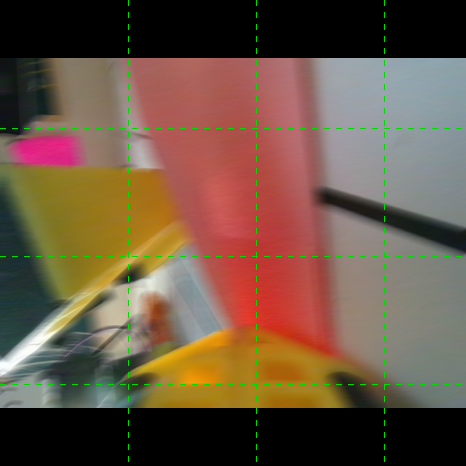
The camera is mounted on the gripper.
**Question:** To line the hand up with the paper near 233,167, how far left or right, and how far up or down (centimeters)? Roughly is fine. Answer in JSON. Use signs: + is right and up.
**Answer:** {"right_cm": 0, "up_cm": 5}

